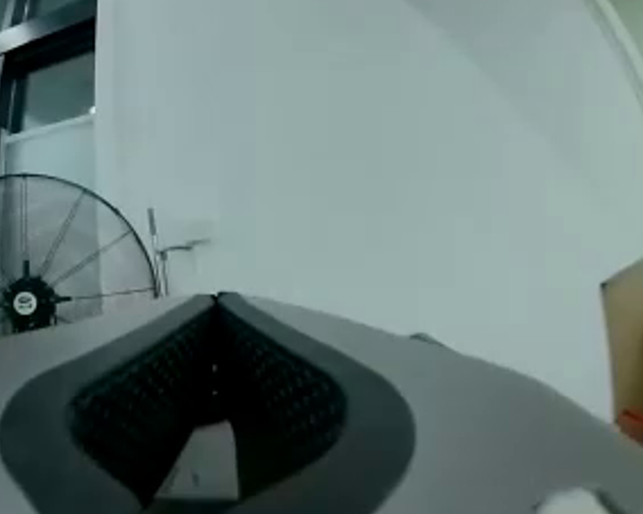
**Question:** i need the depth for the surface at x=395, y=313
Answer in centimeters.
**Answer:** 113.6 centimeters

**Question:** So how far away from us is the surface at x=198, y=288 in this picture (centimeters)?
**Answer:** 110.0 centimeters

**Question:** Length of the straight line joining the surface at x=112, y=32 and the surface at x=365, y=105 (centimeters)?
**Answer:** 112.6 centimeters

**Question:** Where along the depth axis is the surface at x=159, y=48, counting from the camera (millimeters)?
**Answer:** 1065 millimeters

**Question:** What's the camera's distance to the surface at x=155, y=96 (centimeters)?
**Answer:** 107.0 centimeters

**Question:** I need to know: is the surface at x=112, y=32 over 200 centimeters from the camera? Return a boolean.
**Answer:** false

